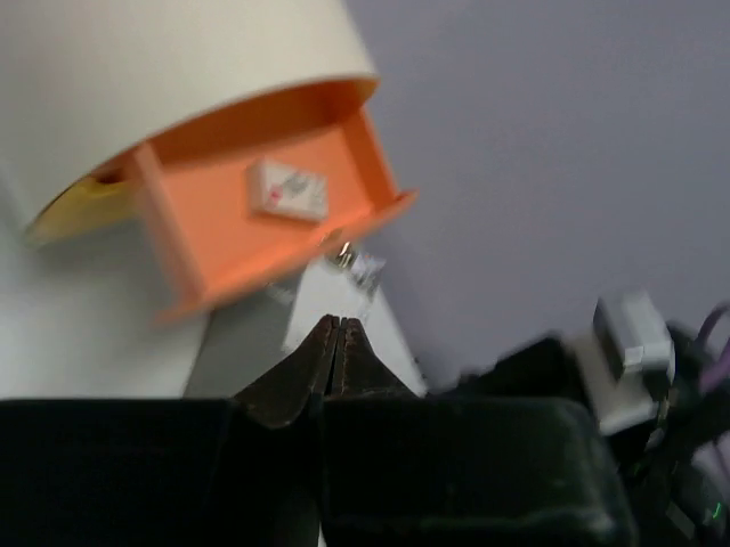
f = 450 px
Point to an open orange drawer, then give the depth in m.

(274, 217), 0.284 metres

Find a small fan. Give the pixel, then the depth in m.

can't see any small fan

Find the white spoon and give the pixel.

white spoon not visible

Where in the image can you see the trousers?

can't see any trousers

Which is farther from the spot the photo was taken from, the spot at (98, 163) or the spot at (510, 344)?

spot at (510, 344)

